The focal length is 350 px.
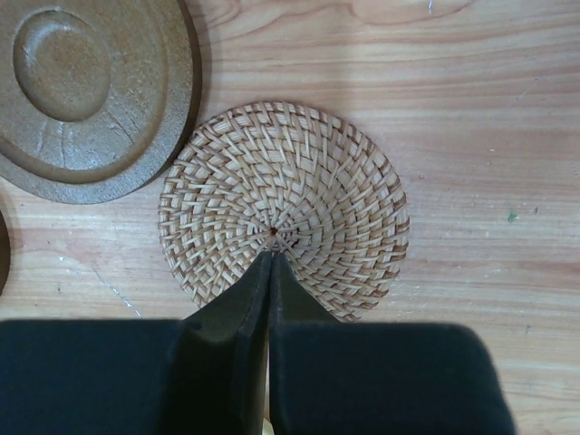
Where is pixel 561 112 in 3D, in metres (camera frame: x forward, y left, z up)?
(0.130, -0.102, 0.038)

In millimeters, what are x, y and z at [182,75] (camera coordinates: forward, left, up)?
(131, 39, 52)

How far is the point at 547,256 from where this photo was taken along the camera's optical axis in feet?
0.478

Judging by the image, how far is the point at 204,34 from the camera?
0.444ft

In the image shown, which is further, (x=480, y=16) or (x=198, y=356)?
(x=480, y=16)

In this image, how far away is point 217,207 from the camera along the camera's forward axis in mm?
154

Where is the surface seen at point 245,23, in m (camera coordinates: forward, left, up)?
(0.133, 0.016, 0.073)

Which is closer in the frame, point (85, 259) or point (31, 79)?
point (31, 79)

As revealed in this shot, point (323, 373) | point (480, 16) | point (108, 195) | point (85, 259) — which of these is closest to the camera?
point (323, 373)

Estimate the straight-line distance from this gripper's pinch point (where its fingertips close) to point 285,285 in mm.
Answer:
46

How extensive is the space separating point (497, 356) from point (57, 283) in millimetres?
216

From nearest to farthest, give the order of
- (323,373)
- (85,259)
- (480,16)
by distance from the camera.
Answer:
1. (323,373)
2. (480,16)
3. (85,259)

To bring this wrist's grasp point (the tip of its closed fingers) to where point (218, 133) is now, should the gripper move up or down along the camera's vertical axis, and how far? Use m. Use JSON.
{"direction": "up", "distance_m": 0.053}

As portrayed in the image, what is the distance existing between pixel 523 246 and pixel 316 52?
0.379 feet

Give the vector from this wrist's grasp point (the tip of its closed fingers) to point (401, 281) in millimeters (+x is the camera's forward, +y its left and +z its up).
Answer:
(7, -57, -10)

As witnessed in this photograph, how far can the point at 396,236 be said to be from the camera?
0.489ft

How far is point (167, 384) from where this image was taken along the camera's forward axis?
0.032 metres

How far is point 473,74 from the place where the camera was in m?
0.129

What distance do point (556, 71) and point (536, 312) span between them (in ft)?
0.325

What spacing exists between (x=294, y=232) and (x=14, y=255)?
0.141 meters

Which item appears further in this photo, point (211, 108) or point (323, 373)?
point (211, 108)

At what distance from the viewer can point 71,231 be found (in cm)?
16.6

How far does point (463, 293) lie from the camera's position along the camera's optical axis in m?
0.154

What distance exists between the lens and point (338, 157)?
142 millimetres

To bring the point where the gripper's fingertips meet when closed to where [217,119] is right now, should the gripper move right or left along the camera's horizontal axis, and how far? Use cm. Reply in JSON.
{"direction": "left", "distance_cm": 2.2}

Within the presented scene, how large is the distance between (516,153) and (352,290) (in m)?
0.086

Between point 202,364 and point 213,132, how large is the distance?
0.381 feet
